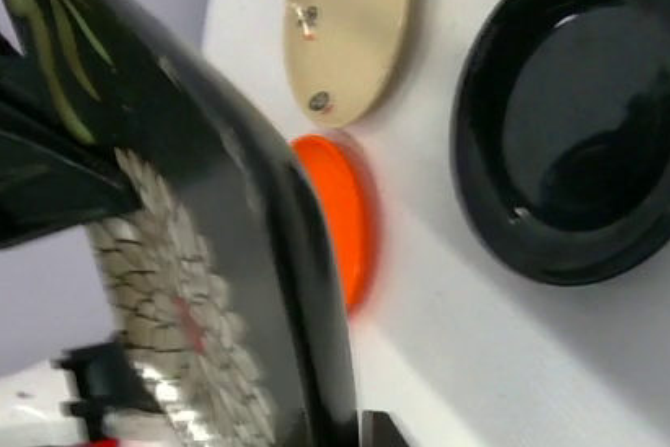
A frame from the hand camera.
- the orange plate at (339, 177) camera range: 0.46 meters
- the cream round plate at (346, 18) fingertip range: 0.38 meters
